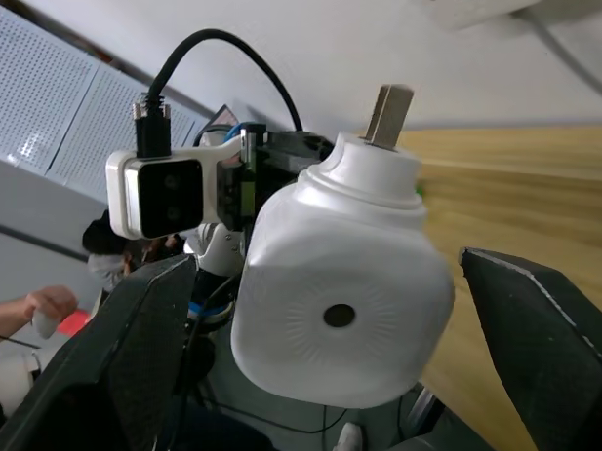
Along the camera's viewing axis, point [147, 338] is 6.9 cm out.
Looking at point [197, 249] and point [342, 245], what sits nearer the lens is point [342, 245].
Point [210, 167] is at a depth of 22.6 cm.
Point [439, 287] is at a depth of 9.5 cm.
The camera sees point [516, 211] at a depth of 39.3 cm.
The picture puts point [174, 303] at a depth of 8.4 cm.
